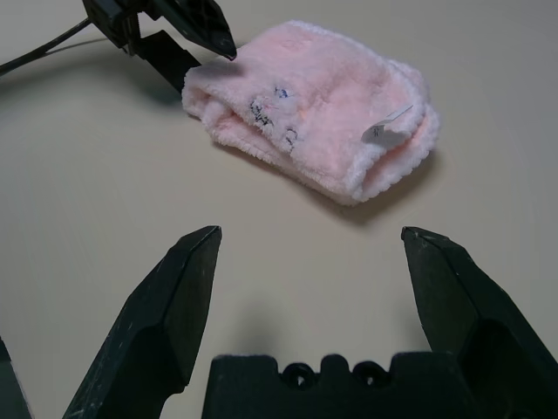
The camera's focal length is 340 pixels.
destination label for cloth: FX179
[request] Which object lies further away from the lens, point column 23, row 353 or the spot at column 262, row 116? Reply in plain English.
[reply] Between point column 23, row 353 and the spot at column 262, row 116, the one lying at greater depth is the spot at column 262, row 116.
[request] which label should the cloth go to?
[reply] The cloth should go to FX179.
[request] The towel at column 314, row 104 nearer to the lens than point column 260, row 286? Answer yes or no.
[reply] no
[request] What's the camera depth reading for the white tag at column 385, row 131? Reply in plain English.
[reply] The depth of the white tag at column 385, row 131 is 0.20 metres.
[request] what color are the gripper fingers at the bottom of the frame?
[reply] The gripper fingers are black.
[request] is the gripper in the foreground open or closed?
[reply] It's open, with the two fingers spread apart.
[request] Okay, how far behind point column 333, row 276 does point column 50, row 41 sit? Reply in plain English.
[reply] The camera's distance to point column 50, row 41 is greater than its distance to point column 333, row 276 by 0.17 metres.
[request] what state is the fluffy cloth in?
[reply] folded up
